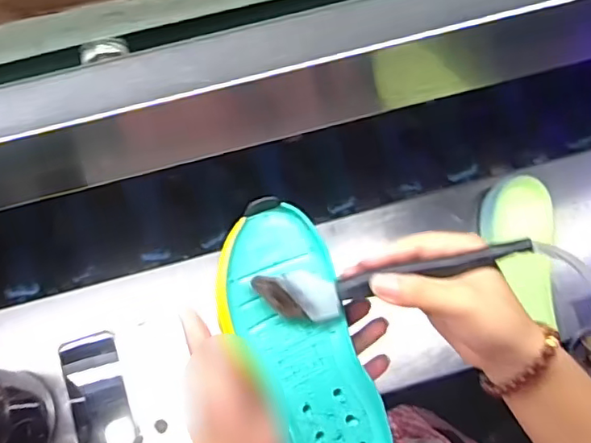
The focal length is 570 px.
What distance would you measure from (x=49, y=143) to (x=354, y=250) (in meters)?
0.440

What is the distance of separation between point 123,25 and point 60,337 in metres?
0.484

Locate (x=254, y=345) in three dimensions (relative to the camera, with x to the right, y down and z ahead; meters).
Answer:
(-0.028, 0.081, 0.369)

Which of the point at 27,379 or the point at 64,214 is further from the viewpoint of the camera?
the point at 64,214

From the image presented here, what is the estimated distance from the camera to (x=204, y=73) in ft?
1.221

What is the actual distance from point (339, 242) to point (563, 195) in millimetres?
323

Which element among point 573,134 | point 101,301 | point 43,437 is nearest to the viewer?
point 43,437

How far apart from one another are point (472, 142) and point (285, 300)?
26.04 inches

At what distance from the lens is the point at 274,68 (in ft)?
1.215

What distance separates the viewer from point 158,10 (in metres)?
0.393

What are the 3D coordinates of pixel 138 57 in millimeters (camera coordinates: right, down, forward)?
(-103, -106, 369)

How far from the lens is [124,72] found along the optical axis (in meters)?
0.368

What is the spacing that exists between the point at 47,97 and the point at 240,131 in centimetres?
52.9

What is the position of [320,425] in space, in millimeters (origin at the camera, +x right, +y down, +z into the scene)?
(16, 136, 373)

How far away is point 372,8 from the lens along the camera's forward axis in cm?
37.7

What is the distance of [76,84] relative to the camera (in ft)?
1.200

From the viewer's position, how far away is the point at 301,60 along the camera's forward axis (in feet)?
1.217

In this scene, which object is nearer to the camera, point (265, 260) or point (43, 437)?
point (265, 260)

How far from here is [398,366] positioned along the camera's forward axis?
732 mm

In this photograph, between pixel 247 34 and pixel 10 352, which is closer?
pixel 247 34

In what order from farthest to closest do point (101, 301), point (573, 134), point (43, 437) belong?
point (573, 134)
point (101, 301)
point (43, 437)

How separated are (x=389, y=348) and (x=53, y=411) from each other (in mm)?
433

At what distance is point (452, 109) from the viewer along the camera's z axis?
922 mm
